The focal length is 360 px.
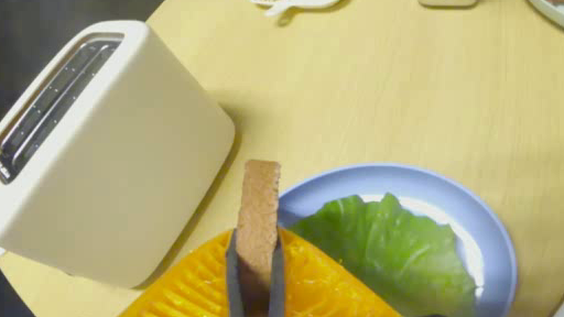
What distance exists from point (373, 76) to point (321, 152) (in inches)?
4.12

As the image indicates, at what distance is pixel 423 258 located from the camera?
215 millimetres

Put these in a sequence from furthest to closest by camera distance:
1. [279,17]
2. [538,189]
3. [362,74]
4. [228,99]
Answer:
[279,17]
[228,99]
[362,74]
[538,189]

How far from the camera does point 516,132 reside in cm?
25.9

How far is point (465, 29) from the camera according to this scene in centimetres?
32.6

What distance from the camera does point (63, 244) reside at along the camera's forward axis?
0.216 meters

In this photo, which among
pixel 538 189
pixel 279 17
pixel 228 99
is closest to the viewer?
pixel 538 189

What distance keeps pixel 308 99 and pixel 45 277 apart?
0.384 meters

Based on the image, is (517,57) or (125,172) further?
(517,57)

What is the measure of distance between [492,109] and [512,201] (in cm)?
9.7

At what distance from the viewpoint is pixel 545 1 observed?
262 mm

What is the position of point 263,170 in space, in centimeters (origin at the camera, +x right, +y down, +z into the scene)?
(-0.8, 0.6, 15.4)

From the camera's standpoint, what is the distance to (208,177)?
1.053ft

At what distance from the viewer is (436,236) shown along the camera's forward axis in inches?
8.75

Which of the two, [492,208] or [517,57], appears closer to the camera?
[492,208]

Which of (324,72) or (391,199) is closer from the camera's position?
(391,199)

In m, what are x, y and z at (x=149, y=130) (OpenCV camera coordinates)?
(-0.097, -0.021, 0.251)

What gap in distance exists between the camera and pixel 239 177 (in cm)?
33.2

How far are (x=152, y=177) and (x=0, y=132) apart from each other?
0.432ft

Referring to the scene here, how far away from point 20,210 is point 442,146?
31.4cm

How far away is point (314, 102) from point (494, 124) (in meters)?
0.173

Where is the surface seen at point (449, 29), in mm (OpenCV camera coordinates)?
(183, -149, 333)

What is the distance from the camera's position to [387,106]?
0.319 metres
